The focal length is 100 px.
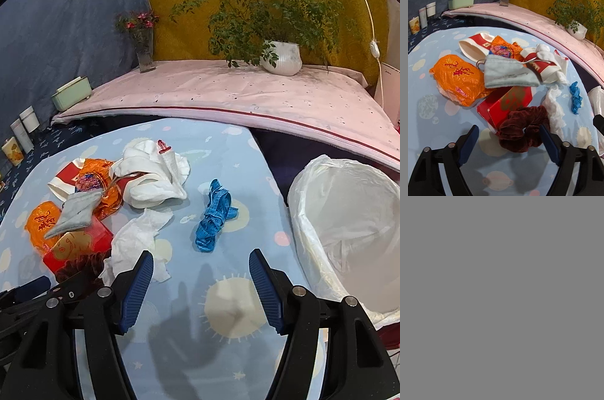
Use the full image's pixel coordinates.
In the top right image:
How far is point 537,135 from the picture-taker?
117 mm

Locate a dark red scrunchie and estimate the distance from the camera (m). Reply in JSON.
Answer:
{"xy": [523, 127], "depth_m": 0.112}

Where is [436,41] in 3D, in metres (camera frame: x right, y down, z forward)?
(-0.268, -0.218, 0.250)

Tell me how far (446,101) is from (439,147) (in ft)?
0.266

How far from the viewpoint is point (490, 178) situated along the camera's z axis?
102 mm

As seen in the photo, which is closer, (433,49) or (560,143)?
(560,143)

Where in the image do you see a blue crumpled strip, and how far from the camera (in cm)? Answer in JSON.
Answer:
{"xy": [575, 97], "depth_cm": 19.0}

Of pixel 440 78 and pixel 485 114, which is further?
pixel 440 78

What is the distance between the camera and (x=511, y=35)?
306 mm

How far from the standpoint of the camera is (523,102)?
0.480ft

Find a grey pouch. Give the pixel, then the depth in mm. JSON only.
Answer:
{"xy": [508, 74], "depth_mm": 148}

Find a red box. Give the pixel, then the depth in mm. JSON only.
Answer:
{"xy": [508, 103], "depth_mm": 123}

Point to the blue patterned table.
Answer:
(422, 107)

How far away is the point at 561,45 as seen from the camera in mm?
309

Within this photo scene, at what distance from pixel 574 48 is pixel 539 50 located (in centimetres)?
28.4

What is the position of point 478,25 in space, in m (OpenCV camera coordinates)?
(-0.213, -0.540, 0.553)

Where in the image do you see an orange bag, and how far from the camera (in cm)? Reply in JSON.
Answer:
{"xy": [458, 80], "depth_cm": 13.9}

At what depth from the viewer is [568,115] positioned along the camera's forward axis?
0.575ft

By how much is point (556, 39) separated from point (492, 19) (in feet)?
1.068

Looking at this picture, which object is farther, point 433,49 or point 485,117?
point 433,49

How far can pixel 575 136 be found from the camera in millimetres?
154

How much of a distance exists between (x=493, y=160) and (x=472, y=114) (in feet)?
0.258

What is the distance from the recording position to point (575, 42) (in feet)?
1.320
